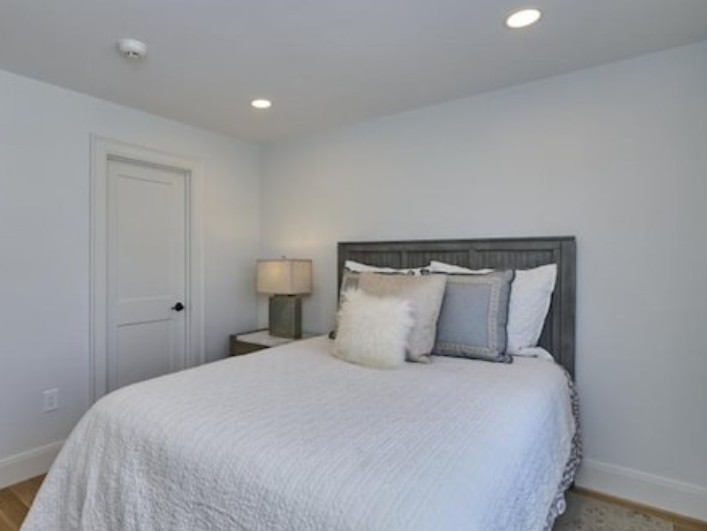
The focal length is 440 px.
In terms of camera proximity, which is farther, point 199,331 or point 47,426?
point 199,331

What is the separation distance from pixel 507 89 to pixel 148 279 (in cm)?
273

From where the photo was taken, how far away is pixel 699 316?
236 cm

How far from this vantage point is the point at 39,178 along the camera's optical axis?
2420mm

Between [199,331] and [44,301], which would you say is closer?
[44,301]

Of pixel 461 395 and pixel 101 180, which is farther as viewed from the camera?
pixel 101 180

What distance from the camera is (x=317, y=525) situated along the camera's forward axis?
1.02 m

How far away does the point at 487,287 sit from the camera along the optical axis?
2471 millimetres

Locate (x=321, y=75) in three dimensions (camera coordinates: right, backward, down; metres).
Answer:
(-0.20, -2.52, -1.08)

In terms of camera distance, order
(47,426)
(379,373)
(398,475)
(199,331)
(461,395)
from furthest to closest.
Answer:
(199,331) > (47,426) > (379,373) > (461,395) > (398,475)

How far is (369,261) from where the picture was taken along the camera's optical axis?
10.8 ft

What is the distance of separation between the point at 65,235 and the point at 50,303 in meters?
0.42

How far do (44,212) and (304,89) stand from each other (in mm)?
1739

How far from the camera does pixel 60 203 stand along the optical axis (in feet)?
8.29

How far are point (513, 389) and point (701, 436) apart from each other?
46.3 inches

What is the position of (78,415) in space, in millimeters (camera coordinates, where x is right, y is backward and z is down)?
(-1753, -2642, 951)

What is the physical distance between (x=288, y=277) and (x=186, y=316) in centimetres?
89

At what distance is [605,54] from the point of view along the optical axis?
2.43m

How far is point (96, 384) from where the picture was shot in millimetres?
2735

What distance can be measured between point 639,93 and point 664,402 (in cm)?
158

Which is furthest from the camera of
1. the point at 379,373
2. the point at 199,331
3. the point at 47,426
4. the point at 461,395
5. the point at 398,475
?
the point at 199,331

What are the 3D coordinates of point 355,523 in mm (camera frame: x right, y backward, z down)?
(-3, -989, 566)

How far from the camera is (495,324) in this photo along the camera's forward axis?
94.8 inches
